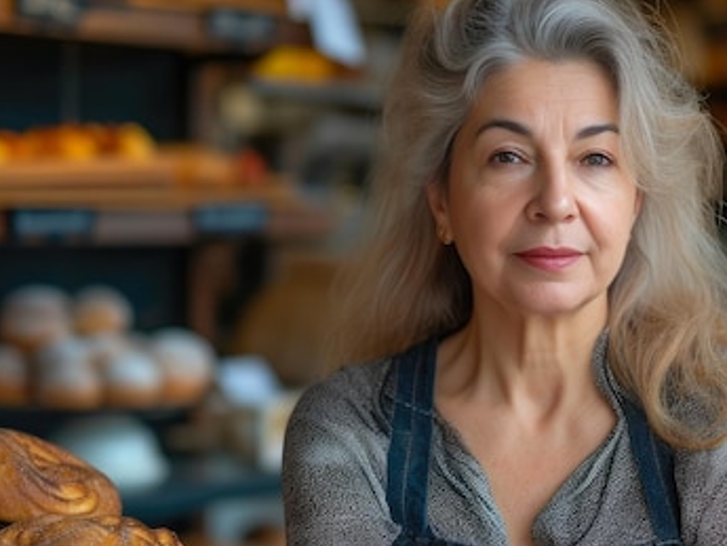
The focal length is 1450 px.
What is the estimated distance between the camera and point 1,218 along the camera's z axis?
3007 mm

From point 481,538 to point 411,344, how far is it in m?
0.37

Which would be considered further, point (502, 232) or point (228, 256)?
point (228, 256)

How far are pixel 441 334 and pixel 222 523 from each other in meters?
1.68

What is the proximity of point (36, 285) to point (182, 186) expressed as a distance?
0.47 metres

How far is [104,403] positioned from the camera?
310 centimetres

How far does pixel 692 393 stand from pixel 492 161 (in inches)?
14.3

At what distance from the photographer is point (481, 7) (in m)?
1.79

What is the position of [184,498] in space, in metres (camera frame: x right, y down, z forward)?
(-0.39, 0.49, 3.17)

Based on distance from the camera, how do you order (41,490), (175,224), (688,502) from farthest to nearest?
1. (175,224)
2. (688,502)
3. (41,490)

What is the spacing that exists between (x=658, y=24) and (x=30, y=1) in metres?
1.57

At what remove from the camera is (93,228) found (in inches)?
123

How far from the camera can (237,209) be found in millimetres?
3343

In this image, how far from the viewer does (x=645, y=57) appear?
5.76 ft

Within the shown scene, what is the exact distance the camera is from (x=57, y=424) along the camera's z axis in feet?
11.0

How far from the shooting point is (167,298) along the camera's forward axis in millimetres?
3750

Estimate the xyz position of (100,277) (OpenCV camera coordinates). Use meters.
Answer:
(-0.66, 0.01, 3.63)

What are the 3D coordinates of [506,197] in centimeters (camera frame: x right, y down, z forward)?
(17, -9, 168)

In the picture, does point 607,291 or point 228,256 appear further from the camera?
point 228,256

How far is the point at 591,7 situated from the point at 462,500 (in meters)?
0.61

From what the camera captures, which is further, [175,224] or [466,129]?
[175,224]

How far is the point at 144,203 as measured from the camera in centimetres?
319

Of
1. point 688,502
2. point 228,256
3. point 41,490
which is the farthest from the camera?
point 228,256
